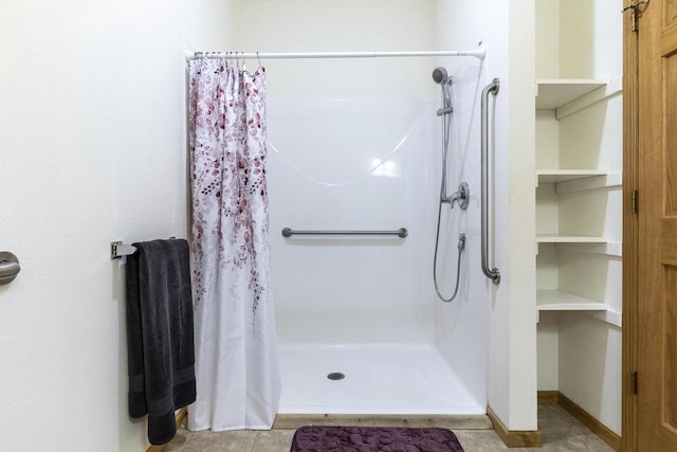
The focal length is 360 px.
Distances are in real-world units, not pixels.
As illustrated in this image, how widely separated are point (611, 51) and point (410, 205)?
1.39 metres

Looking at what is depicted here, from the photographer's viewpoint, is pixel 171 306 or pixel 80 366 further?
pixel 171 306

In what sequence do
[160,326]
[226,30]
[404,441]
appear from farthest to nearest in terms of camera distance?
[226,30] → [404,441] → [160,326]

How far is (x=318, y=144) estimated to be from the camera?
8.60 feet

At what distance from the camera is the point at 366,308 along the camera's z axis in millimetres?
2664

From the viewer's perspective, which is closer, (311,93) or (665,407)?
(665,407)

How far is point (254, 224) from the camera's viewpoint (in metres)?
1.62

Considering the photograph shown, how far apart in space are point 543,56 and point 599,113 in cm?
48

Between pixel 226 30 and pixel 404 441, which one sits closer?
pixel 404 441

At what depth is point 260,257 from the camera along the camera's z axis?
5.38 ft

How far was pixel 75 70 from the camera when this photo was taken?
3.19 ft

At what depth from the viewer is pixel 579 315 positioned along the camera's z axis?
1805 millimetres

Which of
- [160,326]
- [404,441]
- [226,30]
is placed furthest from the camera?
[226,30]

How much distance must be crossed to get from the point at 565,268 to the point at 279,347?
6.23ft

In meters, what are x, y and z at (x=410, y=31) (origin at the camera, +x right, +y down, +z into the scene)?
(0.54, -1.44, 2.67)

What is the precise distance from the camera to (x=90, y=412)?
1.06m

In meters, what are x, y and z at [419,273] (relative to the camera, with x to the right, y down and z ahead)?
(0.59, 0.35, 2.65)

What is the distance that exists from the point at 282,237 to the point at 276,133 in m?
0.76

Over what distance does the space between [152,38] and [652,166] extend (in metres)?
1.95

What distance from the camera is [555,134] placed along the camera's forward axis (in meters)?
1.94

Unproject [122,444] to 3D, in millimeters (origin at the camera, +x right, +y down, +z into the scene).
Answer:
(-737, 742, 1228)

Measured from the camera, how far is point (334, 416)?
1.67 meters

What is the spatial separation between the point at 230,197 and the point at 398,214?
54.4 inches
